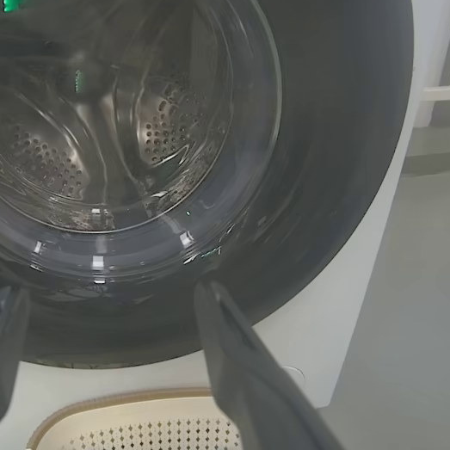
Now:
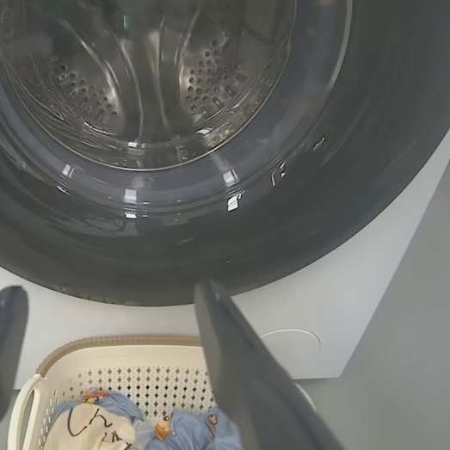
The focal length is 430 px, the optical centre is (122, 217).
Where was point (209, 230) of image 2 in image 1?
[179, 284]
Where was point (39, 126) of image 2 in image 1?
[4, 205]
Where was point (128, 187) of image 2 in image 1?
[96, 253]
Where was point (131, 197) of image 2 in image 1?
[99, 263]
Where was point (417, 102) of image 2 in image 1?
[352, 148]
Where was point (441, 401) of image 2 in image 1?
[430, 415]
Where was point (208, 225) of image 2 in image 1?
[178, 280]
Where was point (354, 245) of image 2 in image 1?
[319, 279]
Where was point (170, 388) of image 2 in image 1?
[164, 441]
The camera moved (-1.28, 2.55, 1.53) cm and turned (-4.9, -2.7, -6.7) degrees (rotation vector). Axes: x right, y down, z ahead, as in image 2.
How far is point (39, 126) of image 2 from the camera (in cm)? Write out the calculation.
Same point in image 1: (4, 205)
Lens distortion: small
Without the rotation = (4, 205) rotated by (4.9, 2.7, 6.7) degrees = (29, 156)
Shift in y = 156 − 126 = 30 px
Pixels from centre = 156 − 217 = -61 px
Depth = (focal length × move down − pixels from centre × move ahead) / shift = (430 × 2.55 − (-61) × 1.53) / 30 = (1096.5 − (-93.33)) / 30 = 1189.83 / 30 = 39.7 cm
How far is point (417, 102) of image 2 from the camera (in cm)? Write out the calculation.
Same point in image 1: (352, 148)
Lens distortion: too large to triangulate
Depth ≈ 32.8 cm
